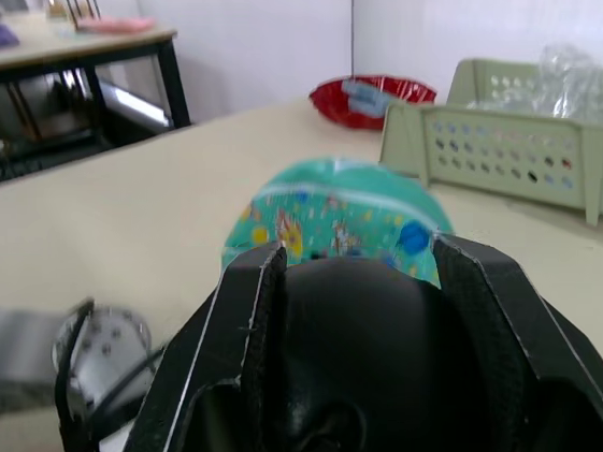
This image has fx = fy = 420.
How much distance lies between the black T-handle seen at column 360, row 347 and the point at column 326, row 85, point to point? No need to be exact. 849 millimeters
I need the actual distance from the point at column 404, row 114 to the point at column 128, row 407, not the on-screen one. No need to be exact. 451 millimeters
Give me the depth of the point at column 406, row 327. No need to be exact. 72 millimeters
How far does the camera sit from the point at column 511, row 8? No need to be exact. 721 millimeters
